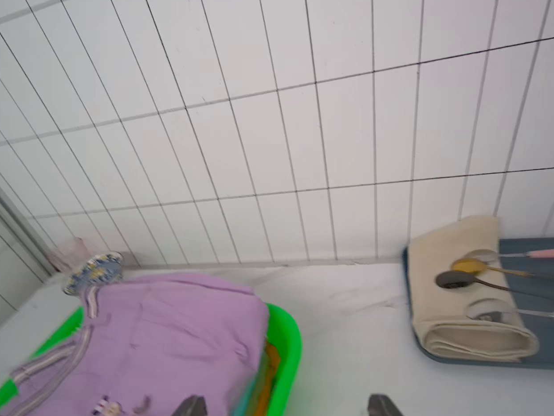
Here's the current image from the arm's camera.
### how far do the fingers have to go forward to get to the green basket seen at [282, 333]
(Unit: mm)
213 mm.

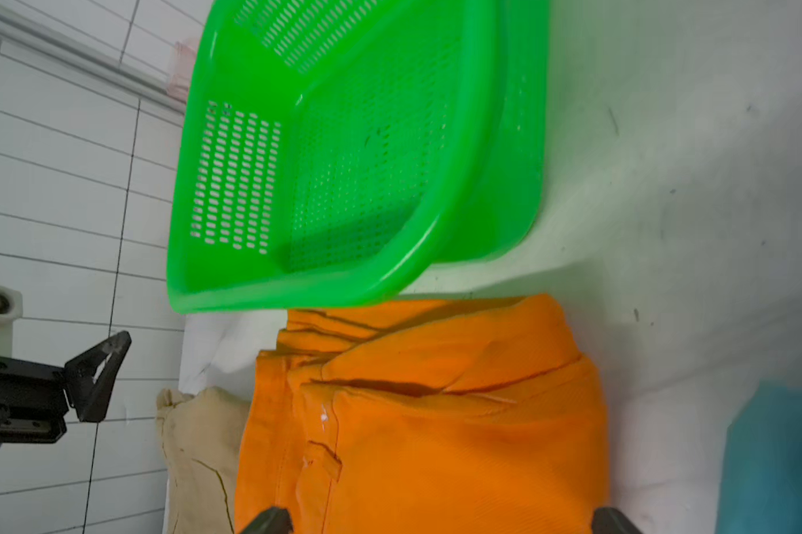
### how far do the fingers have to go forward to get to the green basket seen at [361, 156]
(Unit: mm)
286 mm.

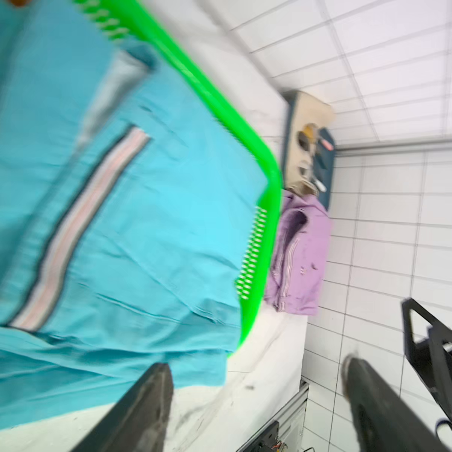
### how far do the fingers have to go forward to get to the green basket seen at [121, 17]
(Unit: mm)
199 mm.

